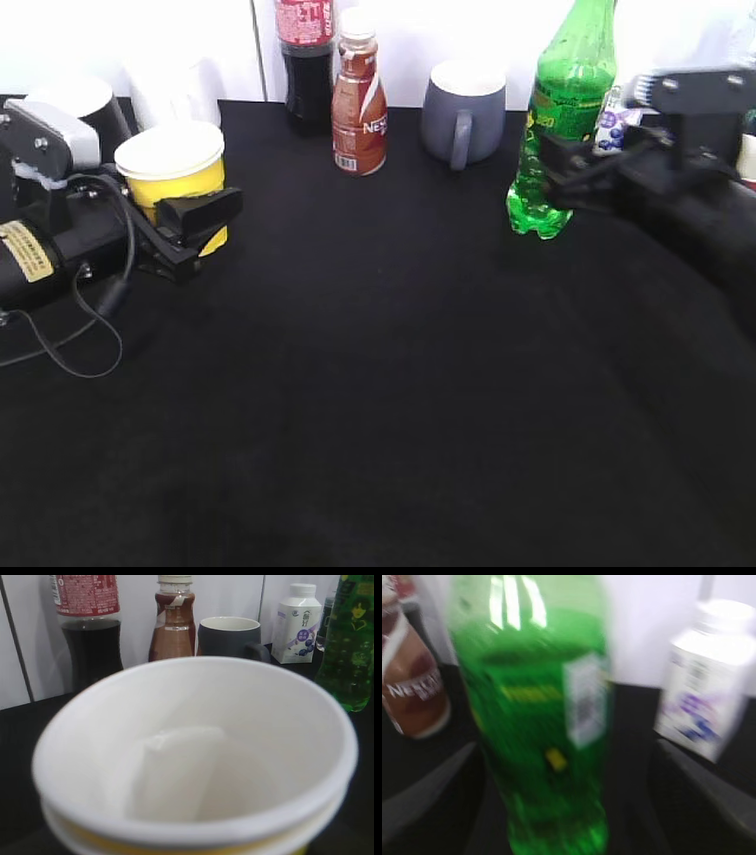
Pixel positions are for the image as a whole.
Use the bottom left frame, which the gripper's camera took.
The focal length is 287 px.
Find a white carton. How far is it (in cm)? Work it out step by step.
Pixel: (294, 625)
Edges: (276, 620), (318, 628)
Size in the image = √((318 − 276)² + (628 − 620)²) = 43 px
Physical size ≈ 6.2 cm
Depth = focal length × physical size / size in the image = 287 × 6.2 / 43 = 41.4 cm
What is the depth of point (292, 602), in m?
0.422
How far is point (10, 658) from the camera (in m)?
0.306
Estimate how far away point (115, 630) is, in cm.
28.3
